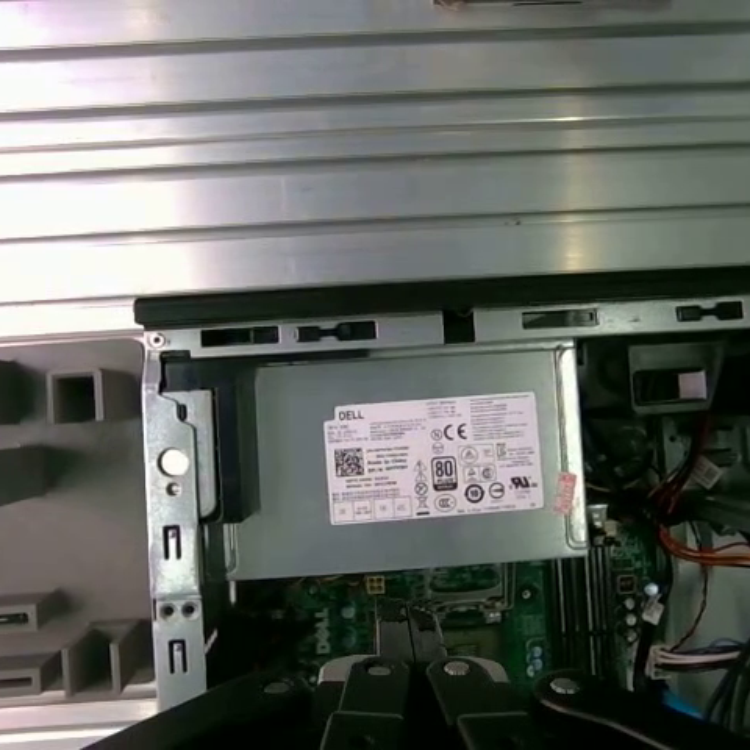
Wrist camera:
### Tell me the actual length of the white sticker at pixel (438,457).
7.6 centimetres

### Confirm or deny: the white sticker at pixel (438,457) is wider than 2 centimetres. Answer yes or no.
yes

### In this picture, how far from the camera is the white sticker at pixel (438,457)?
22.3 centimetres

